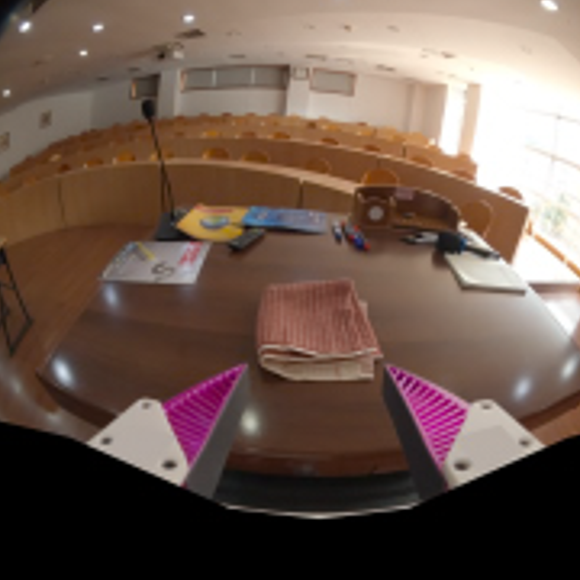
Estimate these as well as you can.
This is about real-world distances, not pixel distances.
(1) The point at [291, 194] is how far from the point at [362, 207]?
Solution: 1.445 metres
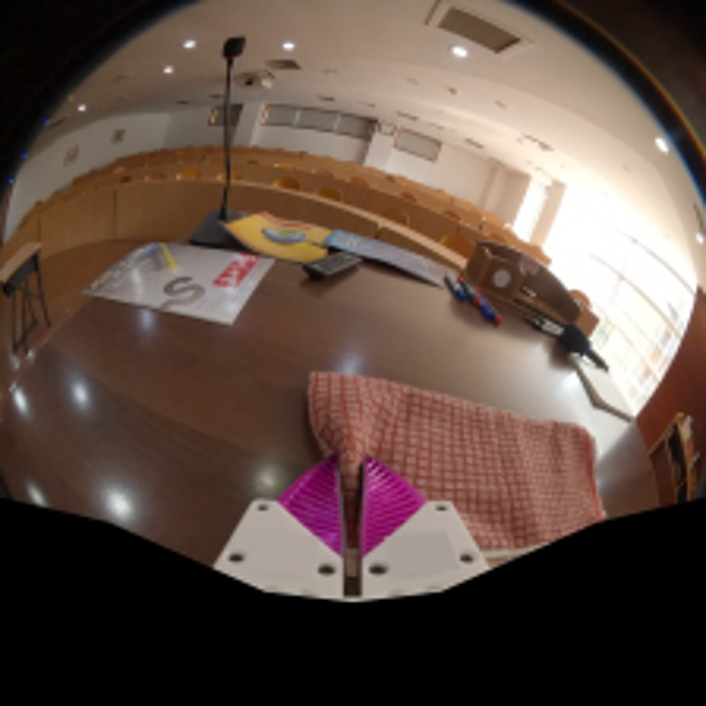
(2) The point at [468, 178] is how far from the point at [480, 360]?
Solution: 7.578 metres
